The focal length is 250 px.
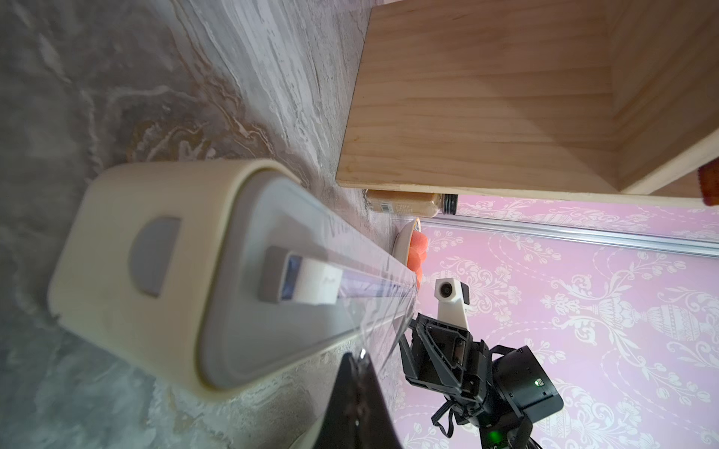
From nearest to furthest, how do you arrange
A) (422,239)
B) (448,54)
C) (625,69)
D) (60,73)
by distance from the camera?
(60,73) → (625,69) → (448,54) → (422,239)

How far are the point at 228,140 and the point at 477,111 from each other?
0.183 meters

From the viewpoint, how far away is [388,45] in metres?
0.256

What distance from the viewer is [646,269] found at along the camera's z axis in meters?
0.703

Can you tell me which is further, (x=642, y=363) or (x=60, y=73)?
(x=642, y=363)

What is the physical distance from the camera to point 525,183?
0.577 feet

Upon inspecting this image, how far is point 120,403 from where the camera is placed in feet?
0.285

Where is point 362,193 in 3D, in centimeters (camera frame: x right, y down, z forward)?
(0.7, -3.1, 30.5)

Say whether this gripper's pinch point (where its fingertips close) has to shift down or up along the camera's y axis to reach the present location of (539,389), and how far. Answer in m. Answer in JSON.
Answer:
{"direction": "down", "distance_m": 0.143}

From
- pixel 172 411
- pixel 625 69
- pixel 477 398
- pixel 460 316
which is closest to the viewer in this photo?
pixel 172 411

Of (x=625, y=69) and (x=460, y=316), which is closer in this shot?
(x=625, y=69)

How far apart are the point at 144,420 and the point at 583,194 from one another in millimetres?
254

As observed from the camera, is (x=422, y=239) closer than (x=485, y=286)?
Yes

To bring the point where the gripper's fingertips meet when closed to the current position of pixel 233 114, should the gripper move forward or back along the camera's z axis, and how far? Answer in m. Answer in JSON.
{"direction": "forward", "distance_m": 0.025}

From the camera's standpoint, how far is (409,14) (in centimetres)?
26.0

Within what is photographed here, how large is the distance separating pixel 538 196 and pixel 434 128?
0.091m

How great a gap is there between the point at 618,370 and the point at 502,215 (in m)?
0.462

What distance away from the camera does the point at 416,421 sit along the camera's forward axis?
0.734 meters

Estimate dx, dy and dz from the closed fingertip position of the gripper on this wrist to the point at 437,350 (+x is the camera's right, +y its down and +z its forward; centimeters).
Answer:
(9.2, 8.9, 19.5)

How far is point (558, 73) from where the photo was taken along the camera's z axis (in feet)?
0.616

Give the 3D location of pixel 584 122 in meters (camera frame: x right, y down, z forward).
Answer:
(0.156, -0.063, 0.173)

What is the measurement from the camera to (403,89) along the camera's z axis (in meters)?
0.233

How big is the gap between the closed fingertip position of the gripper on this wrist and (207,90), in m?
0.121

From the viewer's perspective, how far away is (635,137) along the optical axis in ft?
0.488

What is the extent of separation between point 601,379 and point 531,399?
572 millimetres

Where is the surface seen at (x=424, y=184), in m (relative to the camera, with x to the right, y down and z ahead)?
(0.054, -0.027, 0.200)

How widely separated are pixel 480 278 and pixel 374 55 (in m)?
0.756
